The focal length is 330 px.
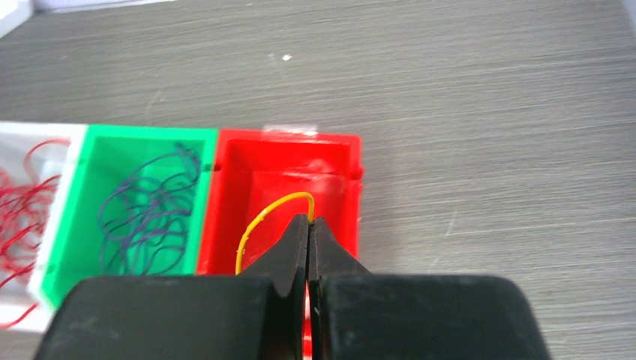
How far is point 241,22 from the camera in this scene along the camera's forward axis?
0.40 m

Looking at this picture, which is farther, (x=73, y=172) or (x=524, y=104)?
(x=524, y=104)

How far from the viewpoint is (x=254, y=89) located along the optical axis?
1.227ft

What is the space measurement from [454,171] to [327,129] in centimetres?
13.9

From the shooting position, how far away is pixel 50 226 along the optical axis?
0.854 ft

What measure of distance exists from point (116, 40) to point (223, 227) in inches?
12.34

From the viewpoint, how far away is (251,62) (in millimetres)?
385

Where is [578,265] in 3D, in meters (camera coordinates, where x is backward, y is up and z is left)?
(-0.299, -0.076, -0.247)

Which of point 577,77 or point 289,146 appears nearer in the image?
point 289,146

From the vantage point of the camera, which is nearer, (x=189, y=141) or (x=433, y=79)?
(x=189, y=141)

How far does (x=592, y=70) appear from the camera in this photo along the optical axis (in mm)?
353

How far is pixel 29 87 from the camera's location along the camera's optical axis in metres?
0.40

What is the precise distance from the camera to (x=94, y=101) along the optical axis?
15.13 inches

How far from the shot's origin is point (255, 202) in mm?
334

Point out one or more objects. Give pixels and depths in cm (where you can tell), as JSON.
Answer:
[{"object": "red bin", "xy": [285, 142], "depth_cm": 27.0}, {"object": "yellow strand", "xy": [262, 214]}]

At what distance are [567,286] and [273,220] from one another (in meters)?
0.28

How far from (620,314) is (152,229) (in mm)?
443

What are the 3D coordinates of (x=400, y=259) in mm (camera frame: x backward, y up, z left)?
(-311, -73, -83)
